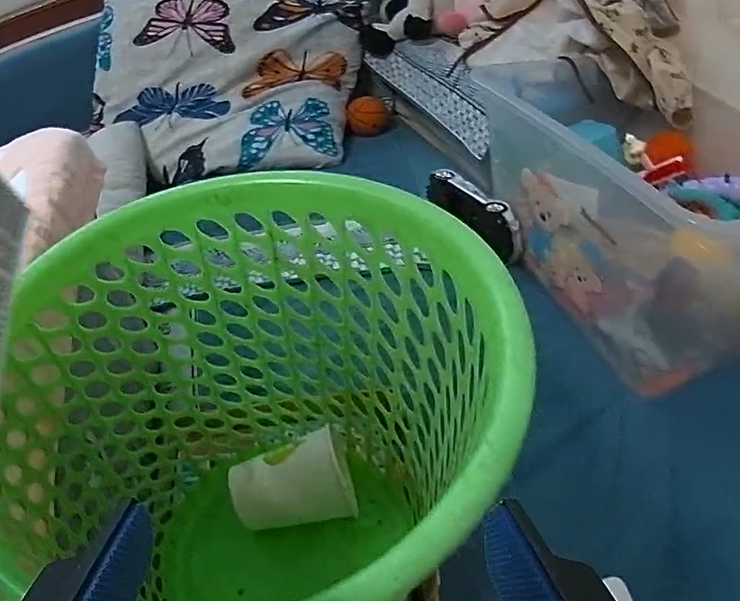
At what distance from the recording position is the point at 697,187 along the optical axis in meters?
0.58

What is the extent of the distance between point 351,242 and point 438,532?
0.20 m

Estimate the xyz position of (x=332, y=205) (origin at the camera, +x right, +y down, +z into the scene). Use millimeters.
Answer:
(-21, -54, 312)

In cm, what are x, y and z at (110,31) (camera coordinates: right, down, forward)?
(-55.0, -61.4, 102.4)

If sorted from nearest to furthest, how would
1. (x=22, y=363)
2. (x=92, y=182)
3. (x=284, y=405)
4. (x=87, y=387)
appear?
(x=22, y=363) < (x=87, y=387) < (x=284, y=405) < (x=92, y=182)

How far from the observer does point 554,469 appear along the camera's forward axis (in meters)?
0.50

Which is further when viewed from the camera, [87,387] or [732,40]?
[732,40]

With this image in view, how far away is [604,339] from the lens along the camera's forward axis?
58.7cm

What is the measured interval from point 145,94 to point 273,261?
36.29 inches

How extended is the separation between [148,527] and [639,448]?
20.72 inches

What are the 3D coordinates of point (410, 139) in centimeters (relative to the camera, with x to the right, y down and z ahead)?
(8.8, -33.4, 111.8)

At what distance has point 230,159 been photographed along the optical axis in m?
1.03

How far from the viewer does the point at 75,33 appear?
3.406ft

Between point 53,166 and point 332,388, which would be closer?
point 332,388

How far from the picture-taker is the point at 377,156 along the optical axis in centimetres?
107.1

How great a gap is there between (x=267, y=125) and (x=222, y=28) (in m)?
0.26

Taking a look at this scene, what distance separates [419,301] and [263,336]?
0.13 metres

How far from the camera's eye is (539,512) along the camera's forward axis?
1.516 ft

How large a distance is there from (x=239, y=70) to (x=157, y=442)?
929 mm

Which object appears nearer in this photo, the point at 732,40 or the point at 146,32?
the point at 732,40

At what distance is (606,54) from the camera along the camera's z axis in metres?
0.70

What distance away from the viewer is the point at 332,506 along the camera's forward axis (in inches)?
14.60

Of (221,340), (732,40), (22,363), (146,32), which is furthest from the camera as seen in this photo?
(146,32)
